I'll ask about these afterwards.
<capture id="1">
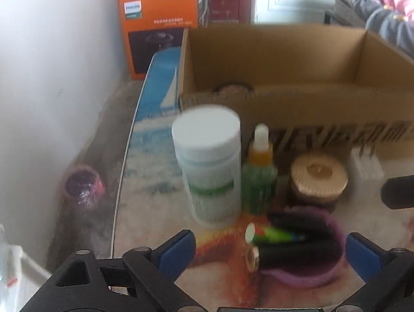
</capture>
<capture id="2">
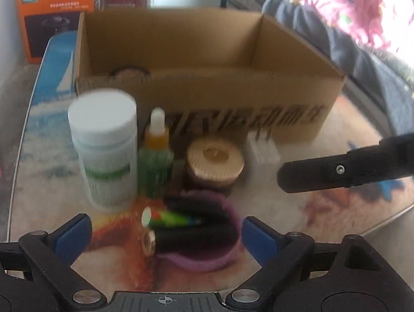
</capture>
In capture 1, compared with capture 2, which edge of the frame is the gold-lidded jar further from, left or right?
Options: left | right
left
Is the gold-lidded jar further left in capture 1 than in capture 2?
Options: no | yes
no
